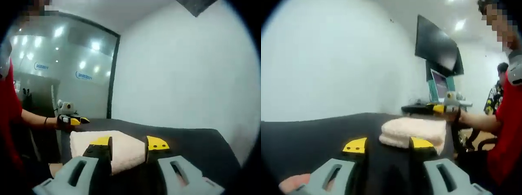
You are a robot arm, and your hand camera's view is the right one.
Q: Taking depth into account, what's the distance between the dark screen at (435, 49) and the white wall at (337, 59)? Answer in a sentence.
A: The dark screen at (435, 49) and the white wall at (337, 59) sit about 748mm from each other.
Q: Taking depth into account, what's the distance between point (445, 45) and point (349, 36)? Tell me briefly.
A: Point (445, 45) and point (349, 36) sit about 846mm from each other.
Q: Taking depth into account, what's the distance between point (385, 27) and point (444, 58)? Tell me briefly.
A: Point (385, 27) and point (444, 58) sit about 880mm from each other.
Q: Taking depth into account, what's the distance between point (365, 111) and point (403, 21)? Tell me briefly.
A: Point (365, 111) and point (403, 21) sit about 1752mm from each other.
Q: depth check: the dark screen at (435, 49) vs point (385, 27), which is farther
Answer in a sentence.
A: Seen from the camera, of the dark screen at (435, 49) and point (385, 27) the further one is point (385, 27).
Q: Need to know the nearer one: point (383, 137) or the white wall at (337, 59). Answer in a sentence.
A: The nearer to the camera, of point (383, 137) and the white wall at (337, 59), is point (383, 137).
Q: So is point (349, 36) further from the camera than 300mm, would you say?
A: yes
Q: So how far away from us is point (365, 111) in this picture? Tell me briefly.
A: The camera is separated from point (365, 111) by 798mm.
